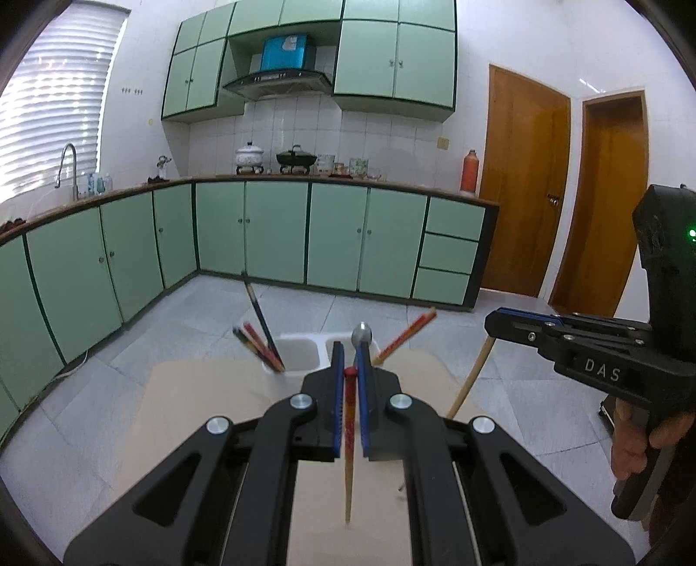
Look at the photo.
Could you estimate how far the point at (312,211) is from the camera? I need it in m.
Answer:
roughly 1.65 m
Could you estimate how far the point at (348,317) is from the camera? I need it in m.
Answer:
roughly 1.62 m
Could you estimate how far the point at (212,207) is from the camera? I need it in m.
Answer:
roughly 1.73 m
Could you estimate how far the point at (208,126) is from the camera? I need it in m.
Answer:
roughly 1.98 m
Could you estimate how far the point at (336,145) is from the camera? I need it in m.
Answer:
roughly 1.95 m
